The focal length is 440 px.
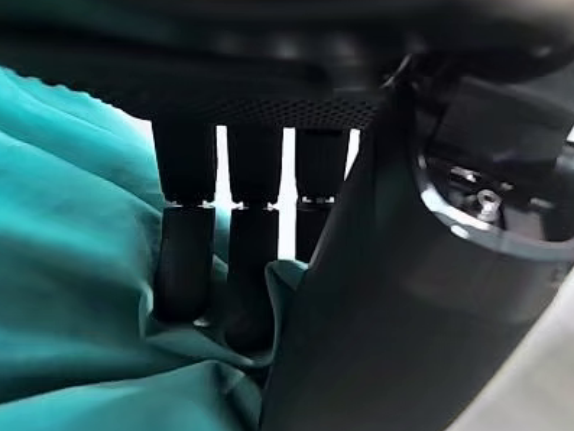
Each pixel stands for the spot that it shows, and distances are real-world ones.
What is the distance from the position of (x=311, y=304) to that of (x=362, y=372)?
0.015 meters

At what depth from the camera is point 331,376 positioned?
0.269 feet

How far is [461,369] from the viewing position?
7.5 cm

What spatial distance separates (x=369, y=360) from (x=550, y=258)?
34 mm

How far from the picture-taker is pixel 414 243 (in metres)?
0.063

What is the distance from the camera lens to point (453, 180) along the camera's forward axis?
0.217 feet

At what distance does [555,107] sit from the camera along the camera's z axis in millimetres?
65

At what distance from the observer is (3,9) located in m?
0.057

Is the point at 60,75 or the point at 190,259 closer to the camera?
the point at 60,75

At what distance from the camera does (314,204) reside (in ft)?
0.443

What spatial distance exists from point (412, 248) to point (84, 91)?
6.0 cm

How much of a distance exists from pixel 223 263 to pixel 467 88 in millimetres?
101

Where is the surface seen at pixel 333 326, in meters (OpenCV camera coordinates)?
(0.008, 0.019, 0.077)

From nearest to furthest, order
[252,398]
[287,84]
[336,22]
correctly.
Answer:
[336,22] → [287,84] → [252,398]

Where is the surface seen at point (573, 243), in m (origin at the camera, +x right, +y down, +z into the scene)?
(0.043, 0.004, 0.064)

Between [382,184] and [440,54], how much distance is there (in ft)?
0.068

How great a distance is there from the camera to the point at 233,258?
0.136 metres

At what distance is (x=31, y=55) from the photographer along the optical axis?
64 millimetres

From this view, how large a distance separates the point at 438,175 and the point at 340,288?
25 millimetres

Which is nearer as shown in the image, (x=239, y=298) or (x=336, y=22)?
(x=336, y=22)

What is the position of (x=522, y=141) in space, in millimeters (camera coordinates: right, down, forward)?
(38, -12, 68)

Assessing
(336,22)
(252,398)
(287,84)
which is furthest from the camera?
(252,398)
